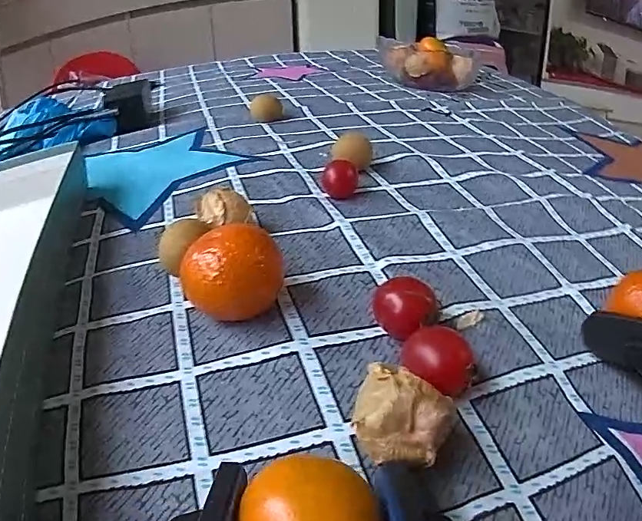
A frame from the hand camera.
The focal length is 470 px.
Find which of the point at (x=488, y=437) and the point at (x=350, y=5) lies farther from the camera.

The point at (x=350, y=5)

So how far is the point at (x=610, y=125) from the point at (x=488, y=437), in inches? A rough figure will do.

About 18in

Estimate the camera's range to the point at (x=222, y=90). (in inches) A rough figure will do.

About 20in

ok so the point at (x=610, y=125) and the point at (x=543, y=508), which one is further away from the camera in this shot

The point at (x=610, y=125)

